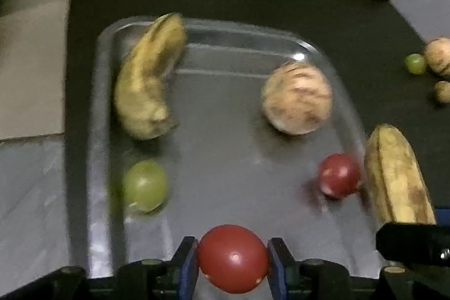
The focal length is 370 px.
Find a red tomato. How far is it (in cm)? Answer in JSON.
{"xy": [232, 258], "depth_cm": 14.0}
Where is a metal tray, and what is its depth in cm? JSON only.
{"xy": [102, 121], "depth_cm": 22.1}
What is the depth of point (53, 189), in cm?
96.1
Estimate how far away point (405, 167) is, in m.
0.174
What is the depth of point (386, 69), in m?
0.391
